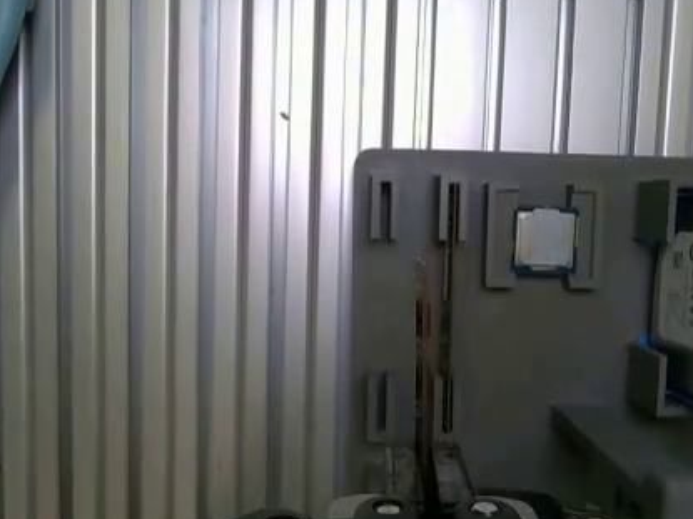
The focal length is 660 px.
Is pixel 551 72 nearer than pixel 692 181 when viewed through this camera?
No

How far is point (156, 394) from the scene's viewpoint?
1.246 ft

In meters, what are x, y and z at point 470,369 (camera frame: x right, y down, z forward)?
(0.070, 0.062, 0.370)

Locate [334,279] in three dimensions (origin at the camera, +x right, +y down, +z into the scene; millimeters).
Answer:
(-6, 12, 376)

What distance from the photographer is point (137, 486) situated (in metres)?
0.383

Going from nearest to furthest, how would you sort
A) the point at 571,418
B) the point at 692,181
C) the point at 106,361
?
the point at 692,181
the point at 571,418
the point at 106,361

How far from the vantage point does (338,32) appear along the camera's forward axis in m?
0.369

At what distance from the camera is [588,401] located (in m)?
0.371

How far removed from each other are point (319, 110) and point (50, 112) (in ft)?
0.484

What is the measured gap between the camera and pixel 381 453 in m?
0.369

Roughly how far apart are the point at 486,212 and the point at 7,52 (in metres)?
0.261

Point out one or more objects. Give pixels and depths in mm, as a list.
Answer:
- grey tray [506, 376]: 370 mm

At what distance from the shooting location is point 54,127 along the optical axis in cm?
37.0

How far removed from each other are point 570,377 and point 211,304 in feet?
0.685

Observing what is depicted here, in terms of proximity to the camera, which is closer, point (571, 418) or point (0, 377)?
point (571, 418)

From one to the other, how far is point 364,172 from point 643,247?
0.163m

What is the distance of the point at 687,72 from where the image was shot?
0.369m

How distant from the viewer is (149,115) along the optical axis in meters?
0.371
